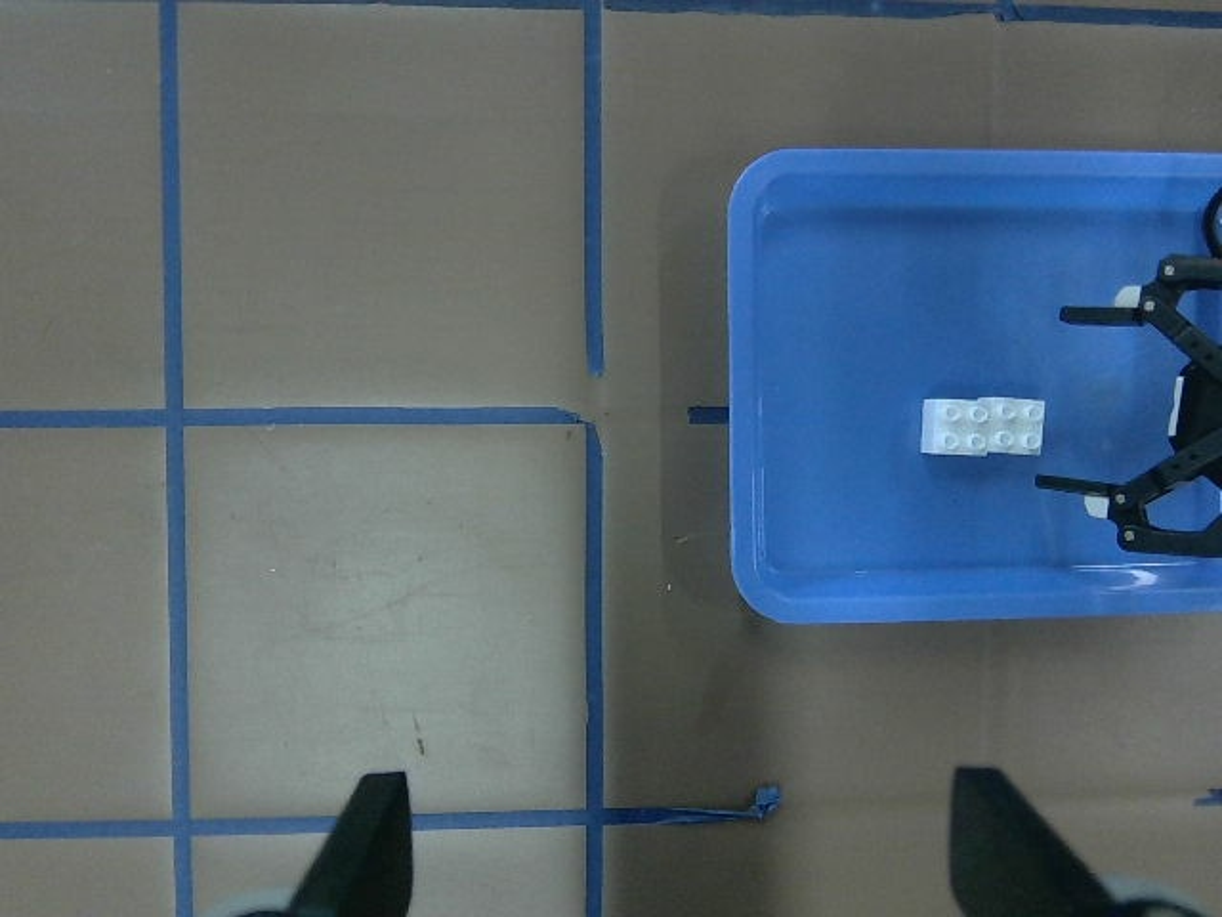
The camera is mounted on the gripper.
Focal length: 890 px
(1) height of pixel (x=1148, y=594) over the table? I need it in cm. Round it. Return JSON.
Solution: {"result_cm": 3}
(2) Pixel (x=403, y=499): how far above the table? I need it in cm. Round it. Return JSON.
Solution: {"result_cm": 0}
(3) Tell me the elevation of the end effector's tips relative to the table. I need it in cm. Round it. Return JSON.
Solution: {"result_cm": 37}
